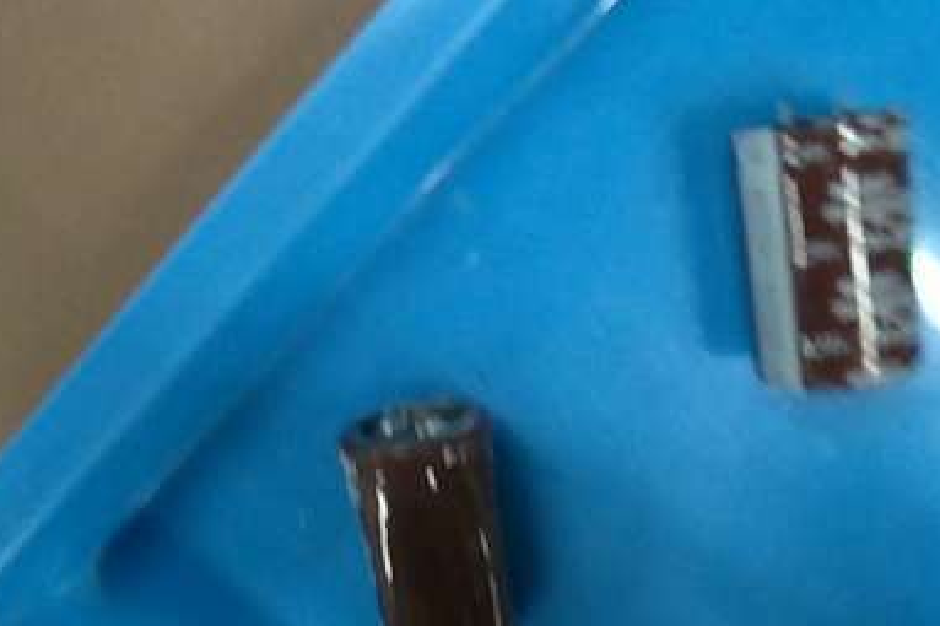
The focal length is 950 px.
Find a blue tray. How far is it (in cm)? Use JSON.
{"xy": [489, 217], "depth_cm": 18.3}
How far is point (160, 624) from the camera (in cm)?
20.4
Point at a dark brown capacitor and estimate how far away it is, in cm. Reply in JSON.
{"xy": [420, 462], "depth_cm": 17.1}
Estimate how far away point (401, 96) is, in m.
0.148
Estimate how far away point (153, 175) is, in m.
0.185
